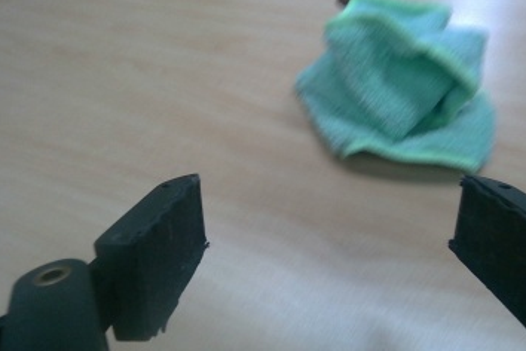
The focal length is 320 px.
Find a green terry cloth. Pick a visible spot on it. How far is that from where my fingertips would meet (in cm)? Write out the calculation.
Where the fingertips would meet: pixel (326, 191), depth ≈ 11.2 cm
Green terry cloth: pixel (397, 103), depth ≈ 19.0 cm
Ahead = object depth - fingertip depth = 19.0 - 11.2 = 7.8 cm
Right of the fingertips ≈ 4.8 cm
Down from the fingertips ≈ -4.7 cm
Distance = √(ahead² + right² + down²) = √(7.8² + 4.8² + (-4.7)²) = 10.3 cm
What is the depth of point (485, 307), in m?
0.15
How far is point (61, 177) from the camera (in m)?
0.20
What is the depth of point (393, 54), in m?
0.19
